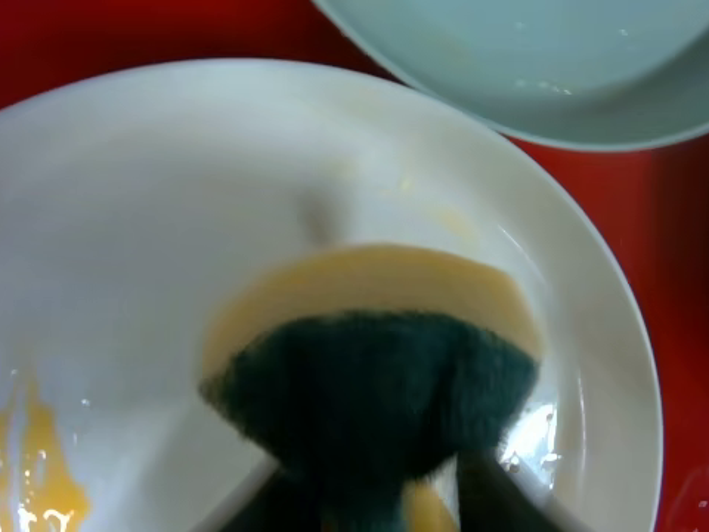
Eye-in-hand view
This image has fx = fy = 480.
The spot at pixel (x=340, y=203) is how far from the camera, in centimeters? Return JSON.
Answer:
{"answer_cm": 11.6}
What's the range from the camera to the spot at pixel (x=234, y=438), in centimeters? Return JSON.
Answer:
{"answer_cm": 11.8}
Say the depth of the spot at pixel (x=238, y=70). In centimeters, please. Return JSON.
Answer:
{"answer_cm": 9.0}
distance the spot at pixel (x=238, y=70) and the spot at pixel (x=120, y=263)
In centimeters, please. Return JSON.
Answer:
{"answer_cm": 5.2}
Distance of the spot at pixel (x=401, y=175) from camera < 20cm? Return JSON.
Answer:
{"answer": true}
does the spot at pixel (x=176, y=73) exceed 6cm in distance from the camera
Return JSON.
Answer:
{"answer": true}
